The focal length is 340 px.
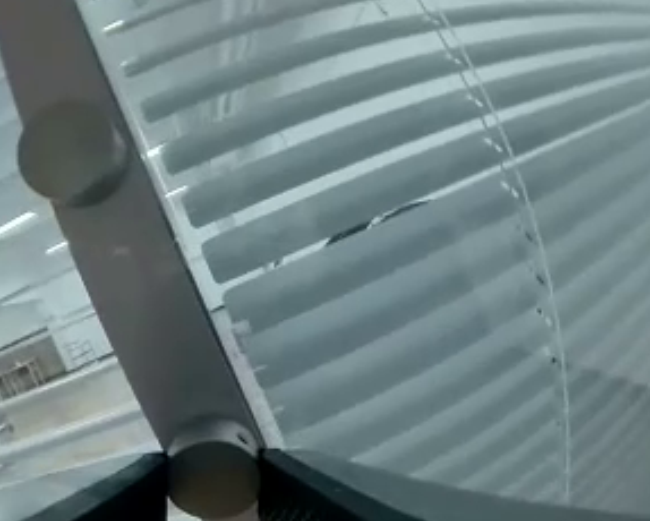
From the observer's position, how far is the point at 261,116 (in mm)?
127

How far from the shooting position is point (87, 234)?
8.9cm

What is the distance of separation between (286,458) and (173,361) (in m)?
0.04

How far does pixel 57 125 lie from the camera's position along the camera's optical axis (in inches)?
2.77

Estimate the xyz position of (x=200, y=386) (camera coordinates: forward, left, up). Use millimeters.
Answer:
(92, 35, -38)

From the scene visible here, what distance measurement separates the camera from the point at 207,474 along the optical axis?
7.9 centimetres

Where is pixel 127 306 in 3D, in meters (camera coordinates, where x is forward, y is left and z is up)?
(0.088, 0.057, -0.013)

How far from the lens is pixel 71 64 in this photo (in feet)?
0.27

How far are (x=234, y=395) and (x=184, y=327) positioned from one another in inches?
1.02

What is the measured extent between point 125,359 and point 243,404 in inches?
1.52

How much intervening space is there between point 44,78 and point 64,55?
1.0 centimetres

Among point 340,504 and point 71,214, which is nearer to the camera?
point 340,504

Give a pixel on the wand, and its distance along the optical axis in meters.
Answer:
[125,282], 0.090 meters

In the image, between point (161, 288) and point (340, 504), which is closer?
point (340, 504)

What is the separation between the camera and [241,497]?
0.08 meters

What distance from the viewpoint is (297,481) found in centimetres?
7.3

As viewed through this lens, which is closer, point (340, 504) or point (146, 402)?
point (340, 504)

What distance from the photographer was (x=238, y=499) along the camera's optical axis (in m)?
0.08
